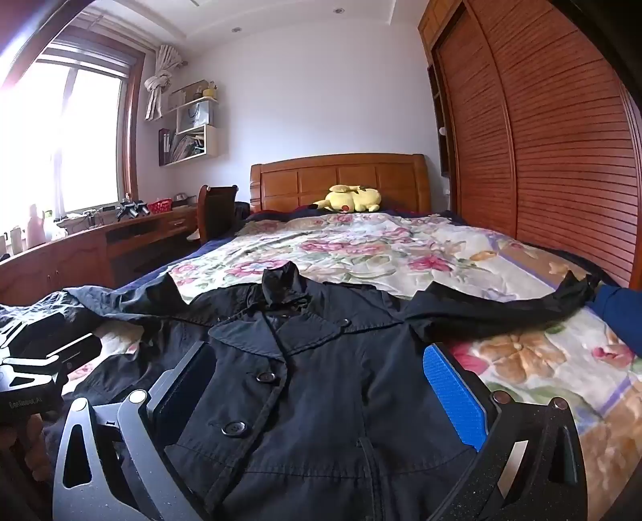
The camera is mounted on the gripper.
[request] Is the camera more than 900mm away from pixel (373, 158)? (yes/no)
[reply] yes
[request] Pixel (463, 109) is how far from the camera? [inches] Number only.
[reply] 41.5
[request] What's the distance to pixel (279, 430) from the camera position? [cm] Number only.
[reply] 18.4
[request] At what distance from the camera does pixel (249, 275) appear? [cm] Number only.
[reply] 68.1
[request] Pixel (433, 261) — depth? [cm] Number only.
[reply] 64.9
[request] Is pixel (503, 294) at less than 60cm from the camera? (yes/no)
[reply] yes
